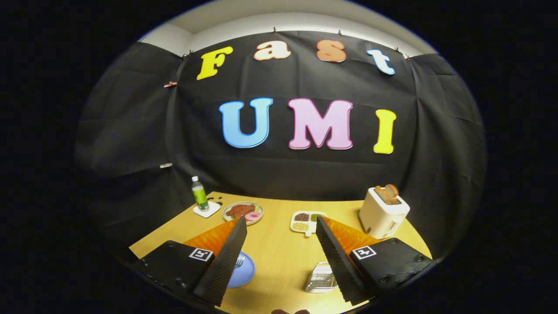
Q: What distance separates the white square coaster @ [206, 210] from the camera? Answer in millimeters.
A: about 652 mm
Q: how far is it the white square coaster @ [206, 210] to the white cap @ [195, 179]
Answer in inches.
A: about 8.0 in
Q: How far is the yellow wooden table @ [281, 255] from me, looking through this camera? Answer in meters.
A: about 0.381 m
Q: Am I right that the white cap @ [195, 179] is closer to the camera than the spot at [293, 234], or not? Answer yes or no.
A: no
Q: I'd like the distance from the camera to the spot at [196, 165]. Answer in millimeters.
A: about 907 mm
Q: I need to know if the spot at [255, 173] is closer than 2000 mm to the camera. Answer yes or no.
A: yes
